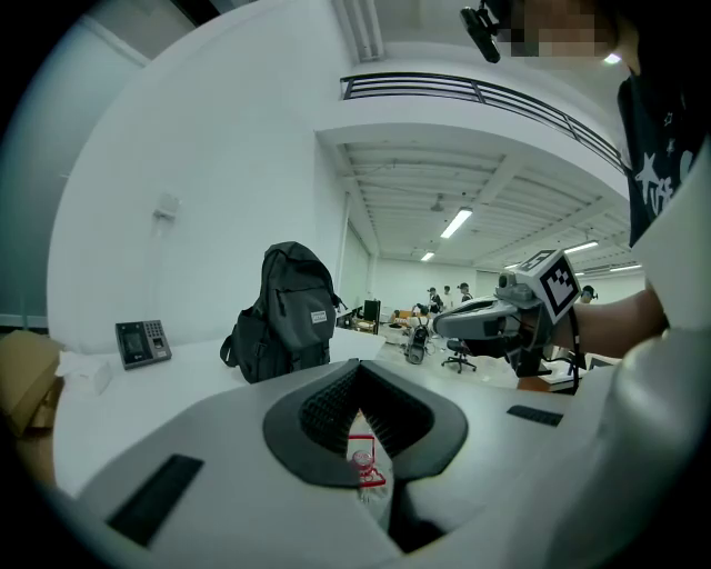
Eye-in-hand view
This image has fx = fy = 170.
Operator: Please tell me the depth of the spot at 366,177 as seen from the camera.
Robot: 224.4 centimetres
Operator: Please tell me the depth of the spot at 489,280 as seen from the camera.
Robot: 477.6 centimetres
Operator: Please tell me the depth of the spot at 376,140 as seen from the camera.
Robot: 130.1 centimetres
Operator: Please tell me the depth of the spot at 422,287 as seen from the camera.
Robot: 483.7 centimetres
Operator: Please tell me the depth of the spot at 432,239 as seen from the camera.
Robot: 420.6 centimetres
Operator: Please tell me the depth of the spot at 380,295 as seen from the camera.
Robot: 491.4 centimetres
